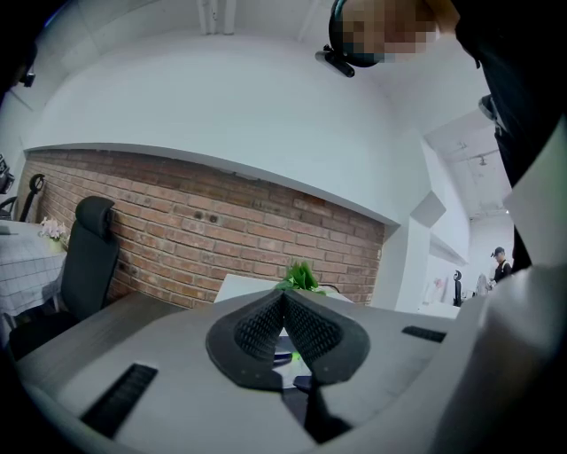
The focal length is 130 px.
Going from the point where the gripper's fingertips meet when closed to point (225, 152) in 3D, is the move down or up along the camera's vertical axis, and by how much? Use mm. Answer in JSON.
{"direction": "up", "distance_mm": 336}

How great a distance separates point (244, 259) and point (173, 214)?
388 millimetres

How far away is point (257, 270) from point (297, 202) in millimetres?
378

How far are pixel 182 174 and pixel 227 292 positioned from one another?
0.568m

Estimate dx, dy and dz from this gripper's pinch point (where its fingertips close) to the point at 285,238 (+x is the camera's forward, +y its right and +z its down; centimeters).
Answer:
(52.6, 0.3, 0.6)

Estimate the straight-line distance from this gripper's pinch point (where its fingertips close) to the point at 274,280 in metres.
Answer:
0.540

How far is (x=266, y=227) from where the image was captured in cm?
61.3

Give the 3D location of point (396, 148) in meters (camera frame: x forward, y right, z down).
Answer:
(0.776, 0.889, -0.608)

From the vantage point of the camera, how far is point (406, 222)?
676 millimetres

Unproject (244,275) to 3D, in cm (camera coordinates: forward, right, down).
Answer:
(57.2, -17.4, 22.5)

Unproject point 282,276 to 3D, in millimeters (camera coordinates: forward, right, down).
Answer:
(617, -6, 243)

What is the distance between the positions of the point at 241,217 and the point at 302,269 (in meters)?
0.375

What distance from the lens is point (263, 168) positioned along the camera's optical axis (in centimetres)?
48.8

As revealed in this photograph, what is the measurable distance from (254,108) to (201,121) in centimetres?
24.5

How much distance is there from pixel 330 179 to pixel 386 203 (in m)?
0.422

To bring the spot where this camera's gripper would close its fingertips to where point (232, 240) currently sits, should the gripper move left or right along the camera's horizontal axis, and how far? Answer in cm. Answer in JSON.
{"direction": "left", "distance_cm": 23.3}

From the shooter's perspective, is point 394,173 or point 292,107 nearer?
point 292,107

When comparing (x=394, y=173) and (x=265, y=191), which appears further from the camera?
(x=394, y=173)

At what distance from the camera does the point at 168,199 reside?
50.0 centimetres

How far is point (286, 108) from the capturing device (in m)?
0.535

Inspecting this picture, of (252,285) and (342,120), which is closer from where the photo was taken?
(252,285)

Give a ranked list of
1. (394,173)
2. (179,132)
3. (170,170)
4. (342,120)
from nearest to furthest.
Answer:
(179,132)
(170,170)
(342,120)
(394,173)

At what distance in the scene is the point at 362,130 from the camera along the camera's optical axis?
67.1 centimetres

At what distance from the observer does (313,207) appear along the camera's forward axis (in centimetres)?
68.5

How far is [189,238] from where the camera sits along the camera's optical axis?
0.519 m

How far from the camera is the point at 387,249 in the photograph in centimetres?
77.6

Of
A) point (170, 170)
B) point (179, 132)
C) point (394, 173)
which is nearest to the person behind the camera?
point (179, 132)
